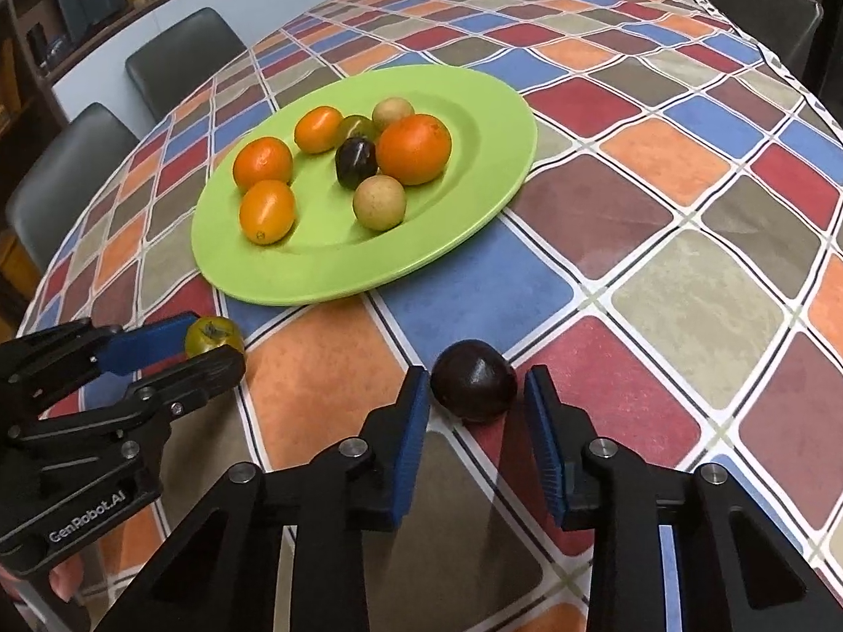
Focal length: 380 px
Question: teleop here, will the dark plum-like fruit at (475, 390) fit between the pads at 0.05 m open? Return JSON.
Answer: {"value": true}

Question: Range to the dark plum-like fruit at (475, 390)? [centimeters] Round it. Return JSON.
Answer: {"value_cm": 12}

